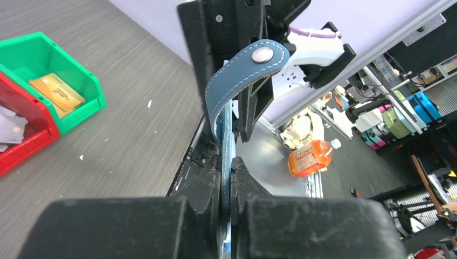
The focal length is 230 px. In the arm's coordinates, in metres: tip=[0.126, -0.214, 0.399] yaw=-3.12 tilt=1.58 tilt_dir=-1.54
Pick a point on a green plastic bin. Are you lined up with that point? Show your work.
Green plastic bin: at (81, 113)
Spot straight below the gripper: below the picture
Error right in the picture ~ -0.120 m
Error up in the picture ~ 0.249 m
Picture right, in the arm's axes = (cos(yaw), sin(yaw)) = (cos(-3.12), sin(-3.12)) = (-1.000, -0.022)
Picture up, in the arm's axes = (-sin(yaw), cos(yaw)) = (0.022, -1.000)
Move = error right * picture right + error up * picture up = -0.120 * (-1.000, -0.022) + 0.249 * (0.022, -1.000) = (0.125, -0.246) m
Goal = tip + move = (0.126, -0.214) + (0.125, -0.246) = (0.251, -0.460) m
Length of the move = sqrt(0.125**2 + (-0.246)**2) = 0.276 m
Lined up (within 0.02 m)? 0.276 >= 0.02, so no
